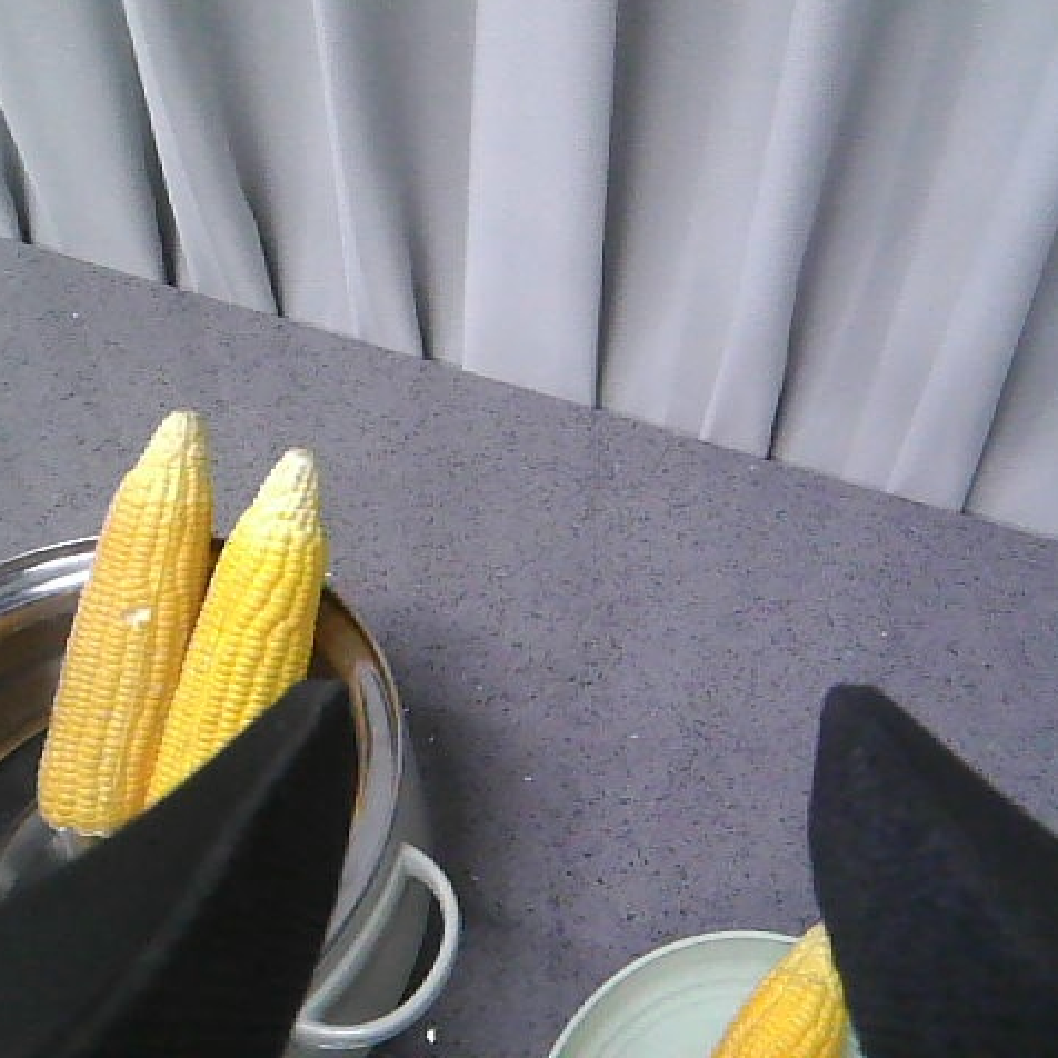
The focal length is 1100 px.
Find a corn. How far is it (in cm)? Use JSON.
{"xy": [138, 603], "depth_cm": 44.2}
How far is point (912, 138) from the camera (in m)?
0.56
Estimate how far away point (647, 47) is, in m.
0.58
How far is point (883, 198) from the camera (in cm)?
59.4
